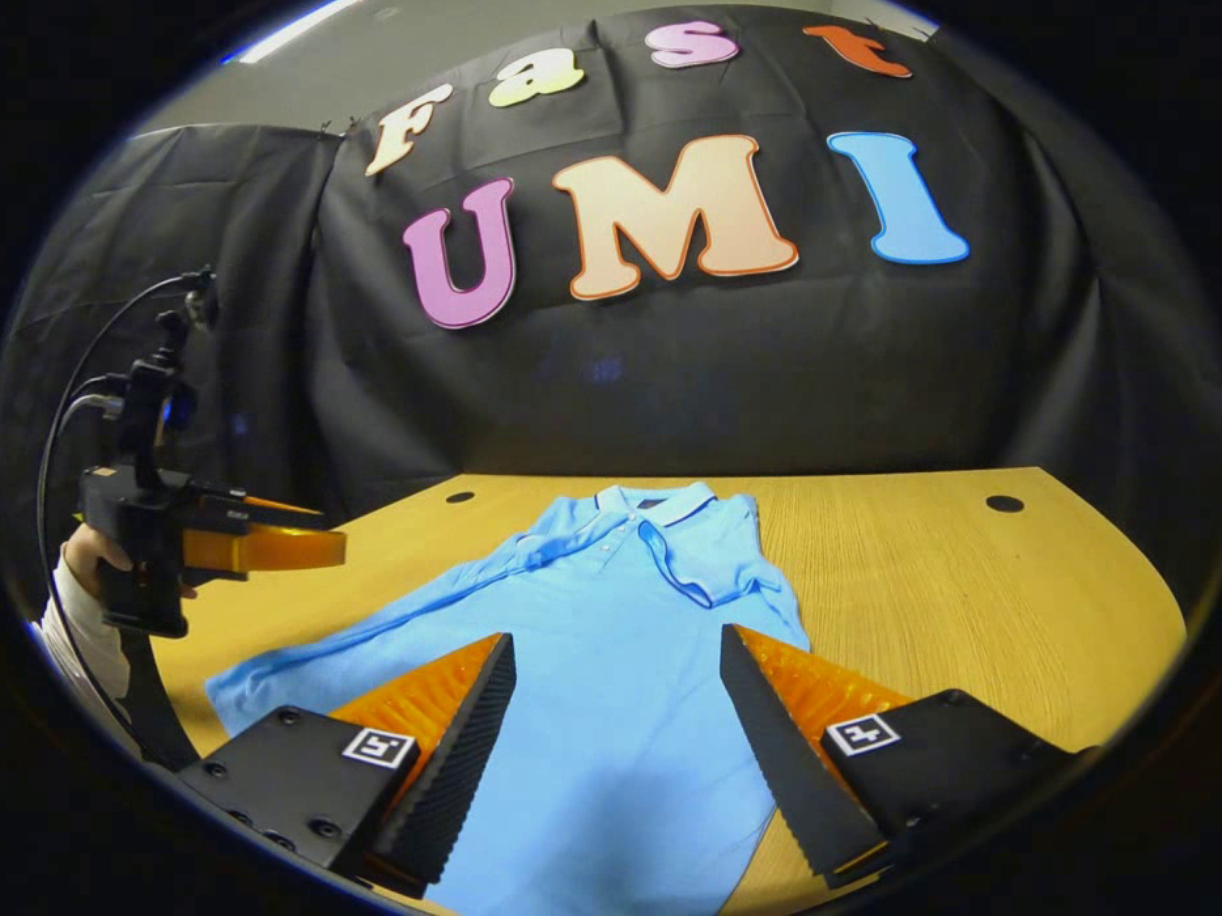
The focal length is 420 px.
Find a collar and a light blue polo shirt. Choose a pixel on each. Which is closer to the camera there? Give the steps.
Collar: at (616, 499), depth: about 58.3 cm
Light blue polo shirt: at (605, 564), depth: about 42.3 cm
Compare the depths: 42.3 < 58.3
Closer: light blue polo shirt
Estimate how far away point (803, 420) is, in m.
0.600
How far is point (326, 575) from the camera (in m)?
0.433
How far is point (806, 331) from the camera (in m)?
0.555
